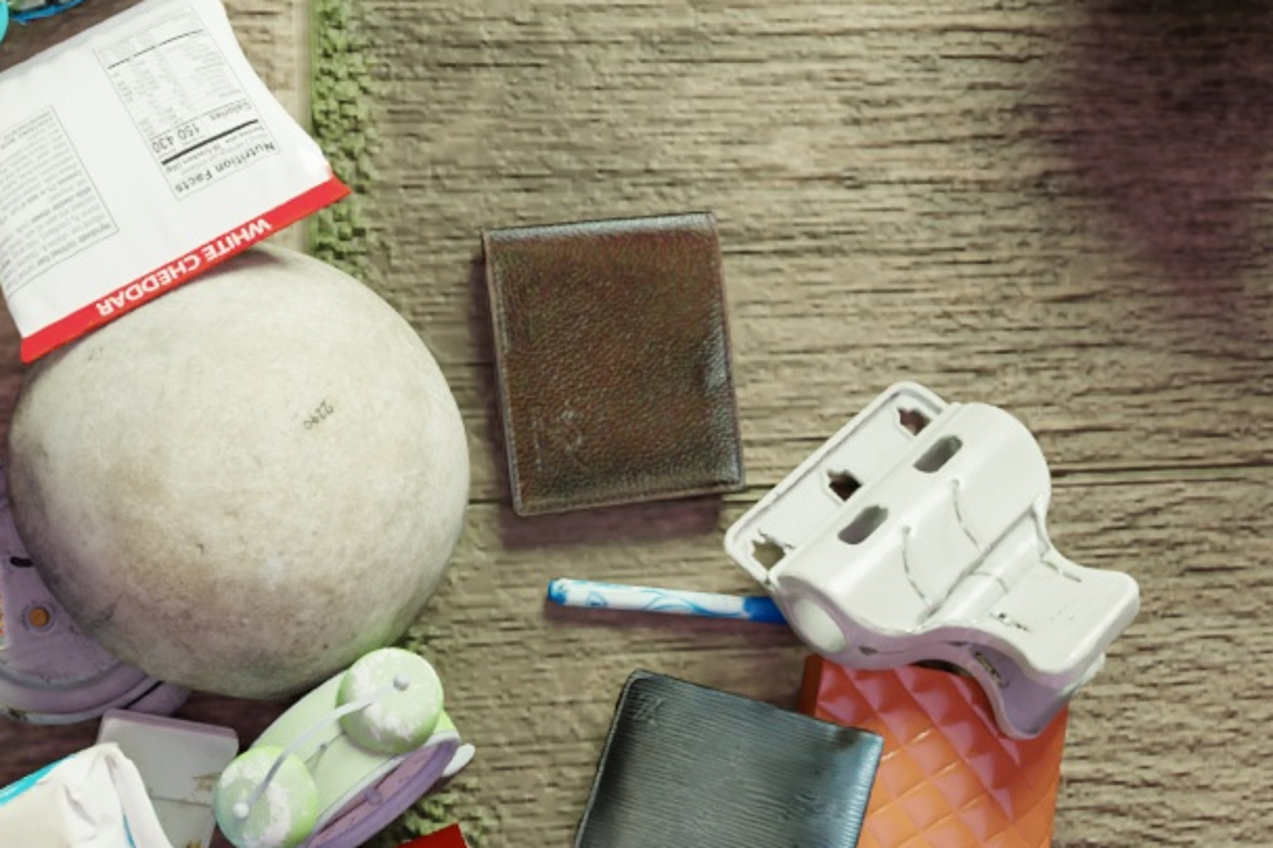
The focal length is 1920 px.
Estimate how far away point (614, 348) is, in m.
0.774
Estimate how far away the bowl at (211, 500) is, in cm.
71.0
